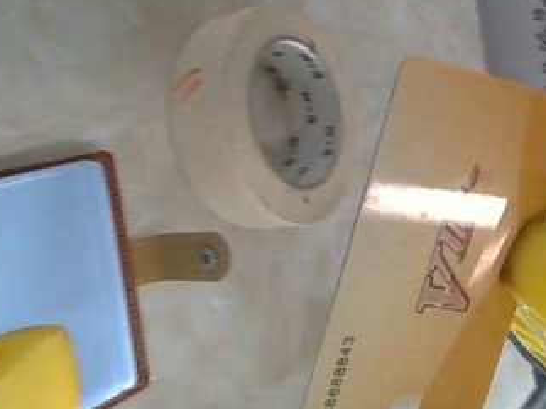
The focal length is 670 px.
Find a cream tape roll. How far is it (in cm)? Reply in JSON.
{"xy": [289, 102], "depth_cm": 39.7}
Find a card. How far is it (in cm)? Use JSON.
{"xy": [474, 144], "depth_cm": 13.4}
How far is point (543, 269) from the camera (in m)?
0.146
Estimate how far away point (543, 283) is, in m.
0.146
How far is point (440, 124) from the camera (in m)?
0.128
